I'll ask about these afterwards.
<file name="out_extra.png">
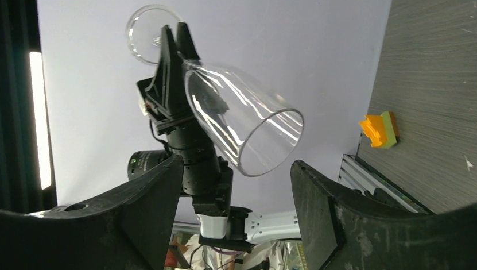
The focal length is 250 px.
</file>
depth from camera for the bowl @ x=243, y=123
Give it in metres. approx. 0.158 meters
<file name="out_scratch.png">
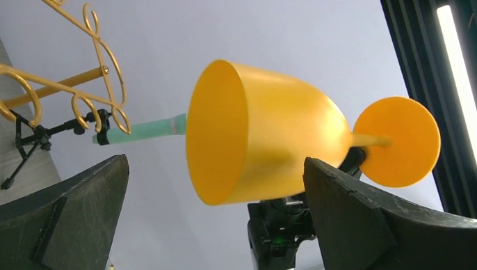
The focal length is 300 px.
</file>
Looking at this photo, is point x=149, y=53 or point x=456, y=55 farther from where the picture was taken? point x=456, y=55
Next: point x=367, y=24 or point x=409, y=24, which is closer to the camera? point x=367, y=24
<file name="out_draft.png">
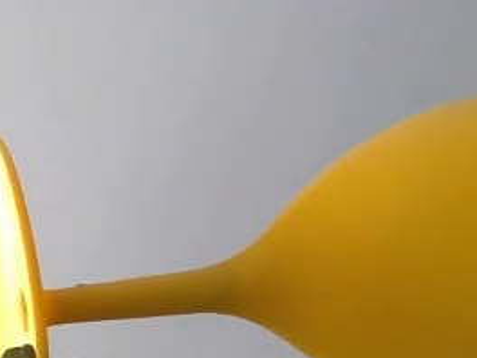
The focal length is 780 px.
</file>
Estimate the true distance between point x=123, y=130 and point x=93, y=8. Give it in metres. approx. 0.137 meters
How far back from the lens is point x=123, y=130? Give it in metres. approx. 0.842 meters
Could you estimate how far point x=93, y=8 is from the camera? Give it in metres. approx. 0.854 meters
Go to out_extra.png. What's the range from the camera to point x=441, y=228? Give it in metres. approx. 0.041 meters
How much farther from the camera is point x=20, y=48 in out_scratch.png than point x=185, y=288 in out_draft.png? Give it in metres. 0.561 meters
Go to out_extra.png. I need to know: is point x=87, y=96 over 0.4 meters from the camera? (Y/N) Y
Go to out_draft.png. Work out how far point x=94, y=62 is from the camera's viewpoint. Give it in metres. approx. 0.849 meters
